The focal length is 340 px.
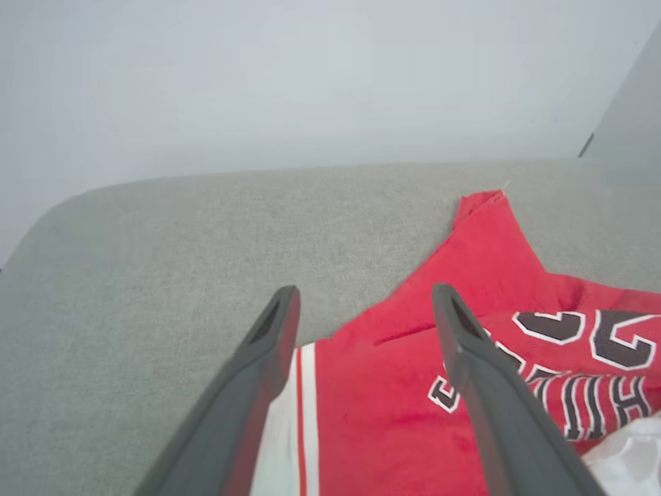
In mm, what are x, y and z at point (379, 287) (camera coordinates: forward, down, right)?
(291, 35, 43)

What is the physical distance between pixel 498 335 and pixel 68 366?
12.57 inches

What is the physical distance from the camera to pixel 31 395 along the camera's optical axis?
0.260 meters

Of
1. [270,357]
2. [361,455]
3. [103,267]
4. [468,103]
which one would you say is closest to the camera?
[270,357]

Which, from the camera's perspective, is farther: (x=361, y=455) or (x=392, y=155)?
(x=392, y=155)

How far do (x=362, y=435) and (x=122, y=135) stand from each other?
1.895 ft

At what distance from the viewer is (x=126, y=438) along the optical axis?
0.759ft

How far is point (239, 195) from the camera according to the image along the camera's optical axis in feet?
1.290

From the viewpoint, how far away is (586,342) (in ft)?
0.643

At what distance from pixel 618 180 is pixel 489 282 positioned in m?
0.293

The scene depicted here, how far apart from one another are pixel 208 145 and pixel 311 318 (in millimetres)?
431

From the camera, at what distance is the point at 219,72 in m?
0.509

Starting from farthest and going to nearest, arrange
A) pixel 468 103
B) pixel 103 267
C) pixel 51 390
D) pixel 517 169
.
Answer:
pixel 468 103, pixel 517 169, pixel 103 267, pixel 51 390

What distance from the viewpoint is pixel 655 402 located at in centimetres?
19.4

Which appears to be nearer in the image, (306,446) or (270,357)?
(270,357)

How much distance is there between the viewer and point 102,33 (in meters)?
0.461

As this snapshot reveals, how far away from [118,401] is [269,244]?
0.168 meters

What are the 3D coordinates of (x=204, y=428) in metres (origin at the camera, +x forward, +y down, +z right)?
(0.063, 0.033, -0.023)

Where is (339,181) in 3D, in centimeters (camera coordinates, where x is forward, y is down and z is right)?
(40.7, -7.9, 1.2)

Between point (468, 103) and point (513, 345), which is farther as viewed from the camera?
point (468, 103)

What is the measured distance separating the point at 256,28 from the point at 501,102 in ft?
1.357

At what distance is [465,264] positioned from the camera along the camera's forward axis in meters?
0.280

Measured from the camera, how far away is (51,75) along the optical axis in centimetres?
49.4
